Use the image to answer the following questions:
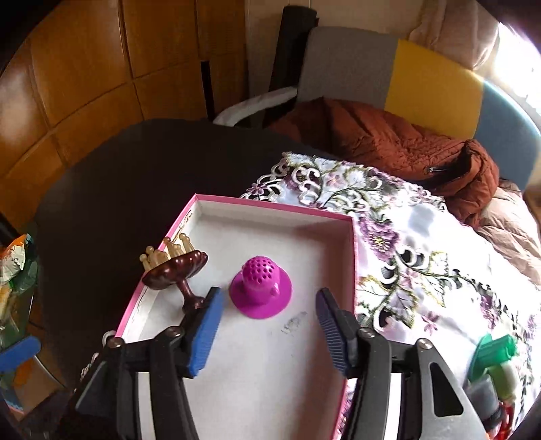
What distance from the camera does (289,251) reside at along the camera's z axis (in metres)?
0.220

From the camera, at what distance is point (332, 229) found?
219 millimetres

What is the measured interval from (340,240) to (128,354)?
0.691ft

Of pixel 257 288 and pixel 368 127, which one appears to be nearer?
pixel 257 288

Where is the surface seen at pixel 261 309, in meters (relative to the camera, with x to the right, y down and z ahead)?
(-0.007, 0.065, 0.179)

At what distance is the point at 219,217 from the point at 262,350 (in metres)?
0.160

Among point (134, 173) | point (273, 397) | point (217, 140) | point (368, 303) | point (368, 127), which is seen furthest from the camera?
point (368, 127)

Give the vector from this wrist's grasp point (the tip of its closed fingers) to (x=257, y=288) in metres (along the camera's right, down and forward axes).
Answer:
(-0.010, 0.004, 0.033)

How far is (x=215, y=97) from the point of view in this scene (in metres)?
0.937

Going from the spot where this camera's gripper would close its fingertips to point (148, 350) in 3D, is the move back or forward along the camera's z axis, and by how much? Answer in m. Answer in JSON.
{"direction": "back", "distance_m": 0.066}

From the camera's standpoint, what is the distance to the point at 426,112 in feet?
1.597

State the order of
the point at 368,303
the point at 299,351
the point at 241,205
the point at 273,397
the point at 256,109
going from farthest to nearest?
the point at 256,109
the point at 241,205
the point at 368,303
the point at 299,351
the point at 273,397

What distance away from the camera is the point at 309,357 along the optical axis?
152mm

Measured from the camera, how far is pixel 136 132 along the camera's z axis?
1.627 feet

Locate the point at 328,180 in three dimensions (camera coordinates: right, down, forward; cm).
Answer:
(8.6, -8.1, 28.4)

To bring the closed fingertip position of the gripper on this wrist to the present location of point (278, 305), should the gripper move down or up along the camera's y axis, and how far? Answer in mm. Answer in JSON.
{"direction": "down", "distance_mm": 25}

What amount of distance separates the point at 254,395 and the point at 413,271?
0.215 metres

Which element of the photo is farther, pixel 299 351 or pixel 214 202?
pixel 214 202

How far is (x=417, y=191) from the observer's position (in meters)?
0.283

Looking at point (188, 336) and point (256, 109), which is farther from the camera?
point (256, 109)

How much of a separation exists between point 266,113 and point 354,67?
16.46 inches

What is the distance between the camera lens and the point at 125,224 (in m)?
0.255

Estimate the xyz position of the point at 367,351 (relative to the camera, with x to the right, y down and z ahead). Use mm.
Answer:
(37, 43, 63)

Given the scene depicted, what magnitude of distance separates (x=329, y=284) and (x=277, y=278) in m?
0.060

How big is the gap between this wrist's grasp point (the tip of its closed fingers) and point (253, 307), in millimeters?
60

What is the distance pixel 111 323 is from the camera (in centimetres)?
16.7

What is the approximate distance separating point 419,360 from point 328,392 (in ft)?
0.362
